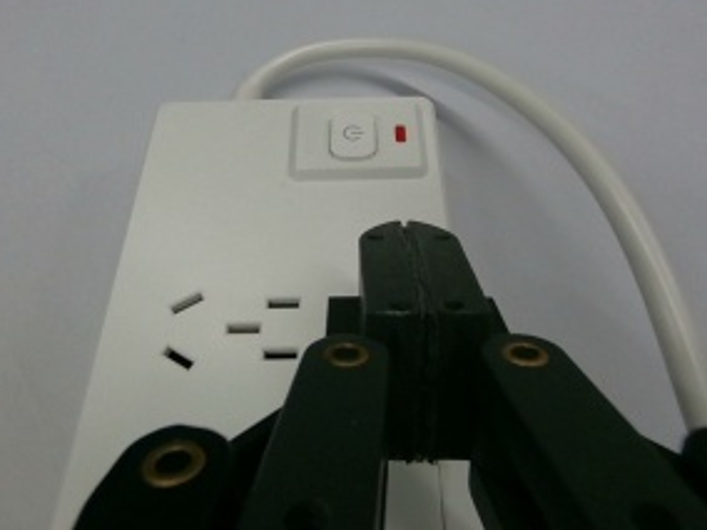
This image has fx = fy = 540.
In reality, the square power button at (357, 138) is 3.8 centimeters wide.
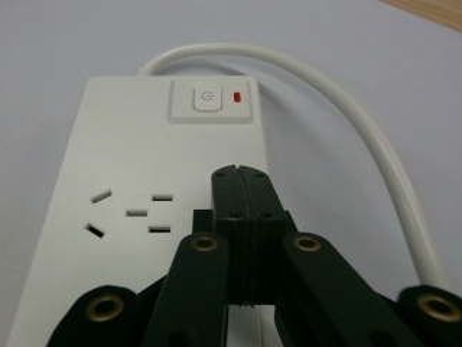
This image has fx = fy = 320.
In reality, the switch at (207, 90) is 1.3 centimeters wide.
